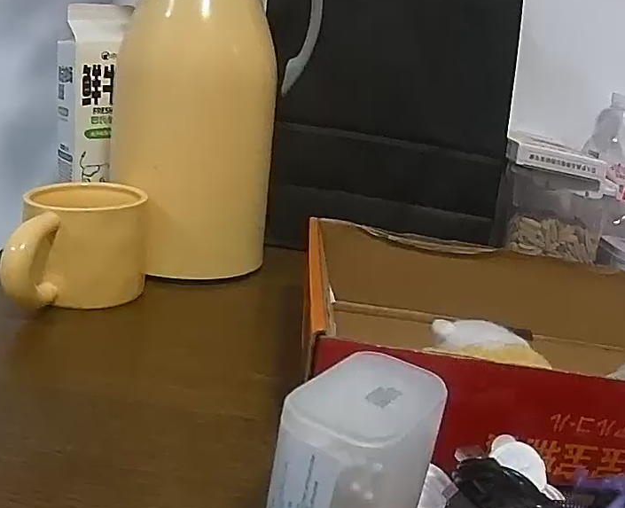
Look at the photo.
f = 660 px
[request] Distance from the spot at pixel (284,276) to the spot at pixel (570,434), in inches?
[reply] 13.1 inches
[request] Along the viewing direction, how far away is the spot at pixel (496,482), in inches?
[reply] 9.8 inches
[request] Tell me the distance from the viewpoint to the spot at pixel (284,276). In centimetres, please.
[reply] 58.7 centimetres
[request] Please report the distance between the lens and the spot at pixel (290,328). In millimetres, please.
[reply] 476 millimetres
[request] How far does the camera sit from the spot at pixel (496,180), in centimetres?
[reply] 65.4 centimetres
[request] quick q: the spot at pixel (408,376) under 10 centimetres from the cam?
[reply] no
